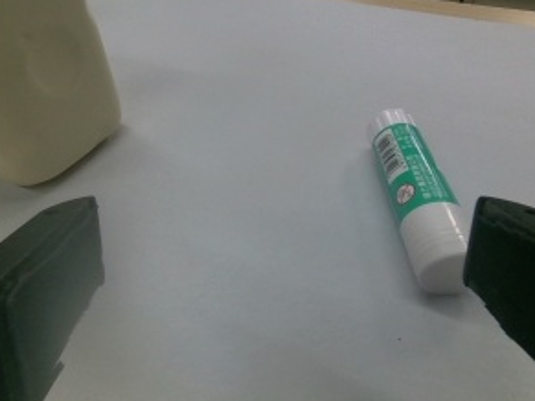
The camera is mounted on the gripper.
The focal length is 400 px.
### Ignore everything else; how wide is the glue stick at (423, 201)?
About 2.3 centimeters, judging by the image.

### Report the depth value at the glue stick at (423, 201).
The glue stick at (423, 201) sits about 15.8 centimeters away.

